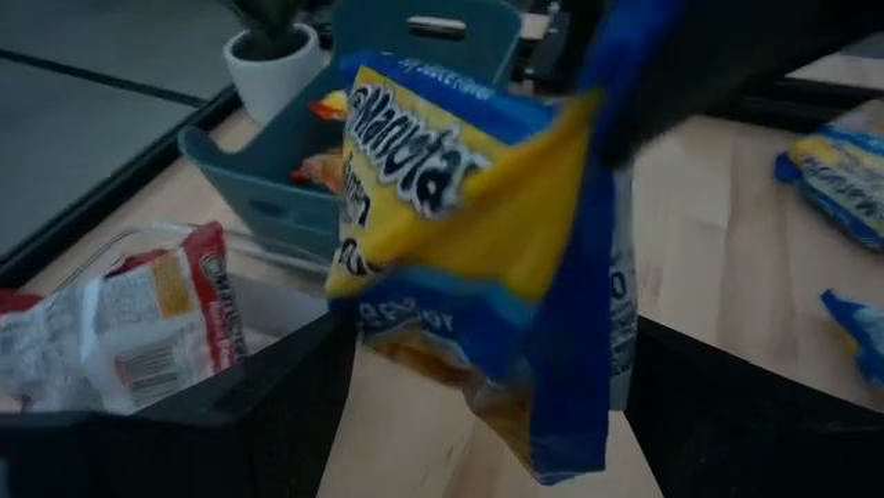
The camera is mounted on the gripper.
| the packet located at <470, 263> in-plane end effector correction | 0.2 inches left, 1.1 inches up |
